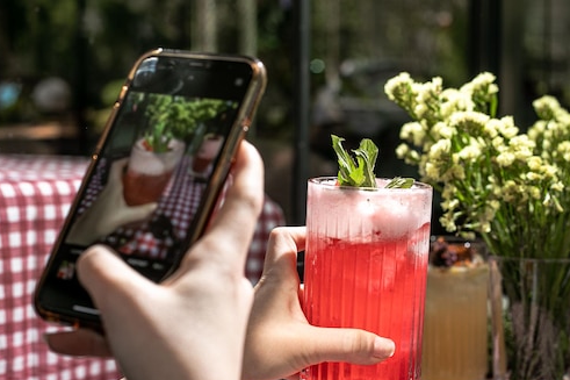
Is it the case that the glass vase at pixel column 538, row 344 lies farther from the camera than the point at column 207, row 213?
Yes.
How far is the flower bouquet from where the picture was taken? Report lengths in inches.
39
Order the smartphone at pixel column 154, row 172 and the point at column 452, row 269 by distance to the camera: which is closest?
smartphone at pixel column 154, row 172
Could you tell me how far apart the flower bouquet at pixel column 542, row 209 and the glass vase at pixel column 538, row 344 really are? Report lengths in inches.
4
